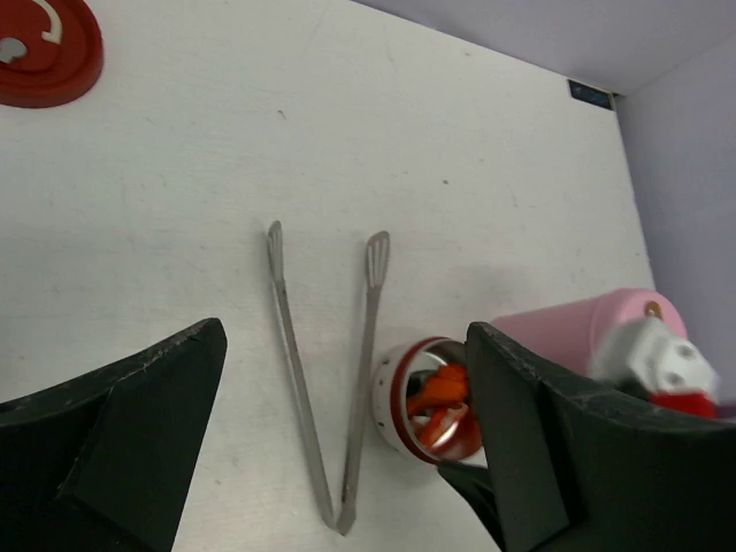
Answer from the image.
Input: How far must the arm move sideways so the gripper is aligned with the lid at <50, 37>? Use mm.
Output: 243 millimeters to the left
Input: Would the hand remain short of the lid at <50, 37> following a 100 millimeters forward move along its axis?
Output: yes
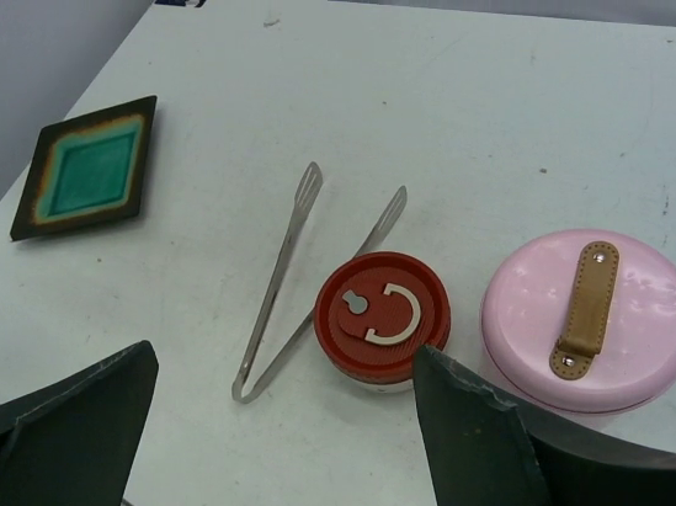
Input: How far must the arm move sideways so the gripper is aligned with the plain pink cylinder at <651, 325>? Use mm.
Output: 187 millimeters to the right
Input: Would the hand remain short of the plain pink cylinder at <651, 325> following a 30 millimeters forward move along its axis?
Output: yes
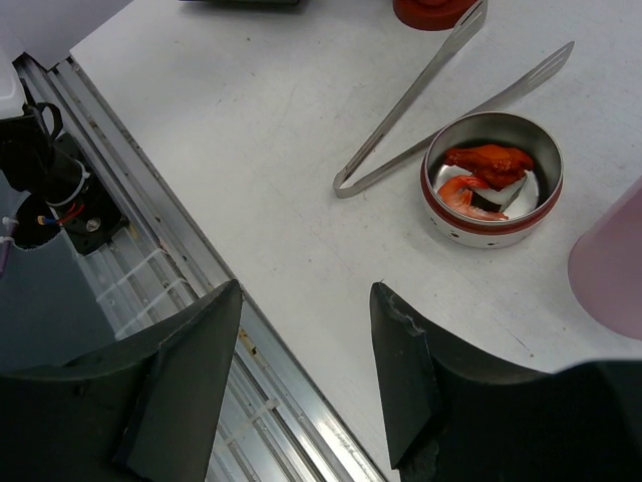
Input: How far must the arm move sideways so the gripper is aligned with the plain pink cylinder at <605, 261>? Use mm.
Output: 204 millimeters to the right
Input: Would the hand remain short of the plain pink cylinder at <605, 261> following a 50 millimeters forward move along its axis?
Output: yes
